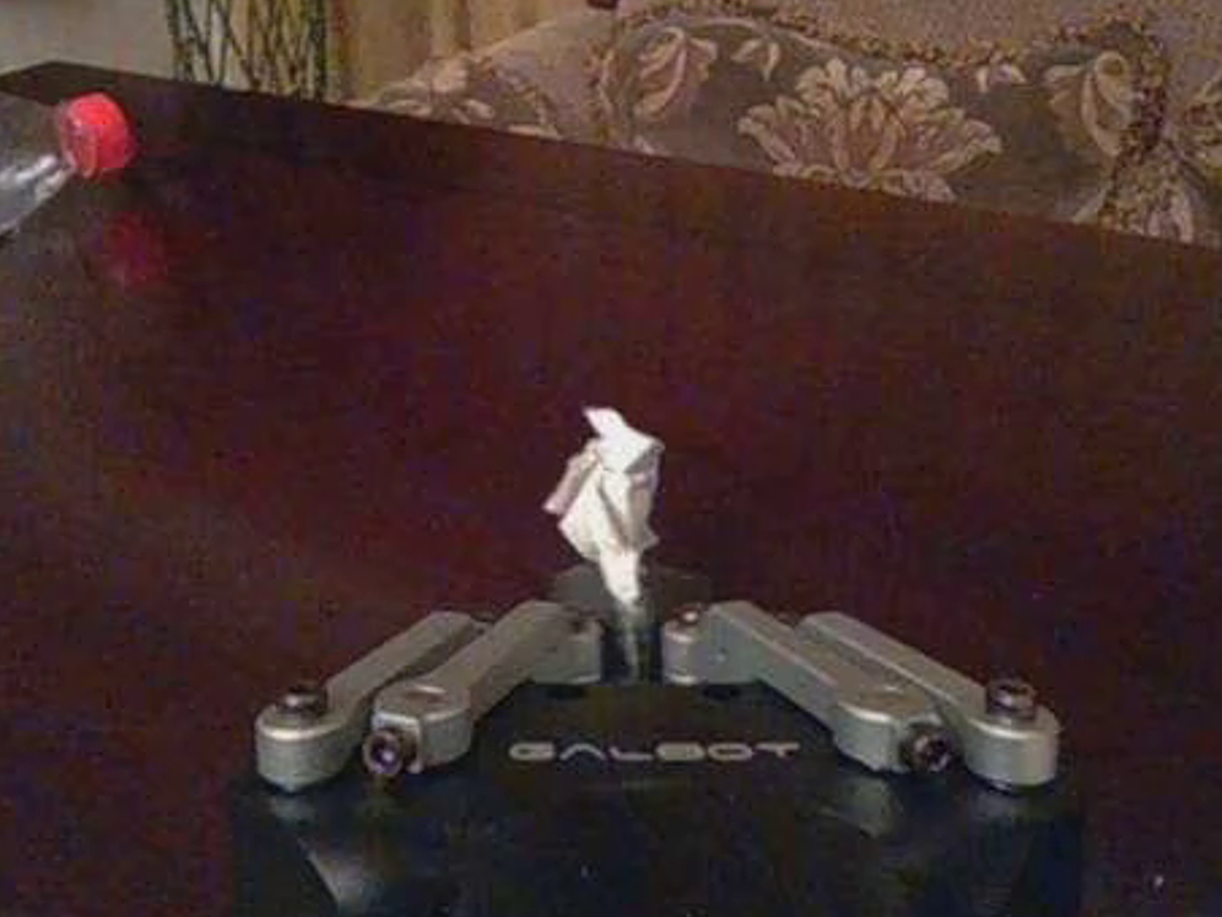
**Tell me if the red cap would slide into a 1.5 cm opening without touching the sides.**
No.

